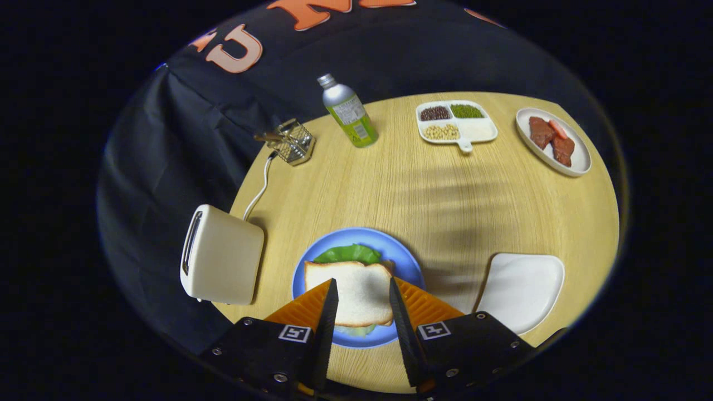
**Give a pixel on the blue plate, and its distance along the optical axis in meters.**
[401, 262], 0.22 m

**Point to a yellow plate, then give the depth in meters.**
I don't see any yellow plate in this image.

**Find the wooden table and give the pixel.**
[446, 189]

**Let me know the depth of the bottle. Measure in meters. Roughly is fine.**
The distance between the lens and the bottle is 0.29 m.

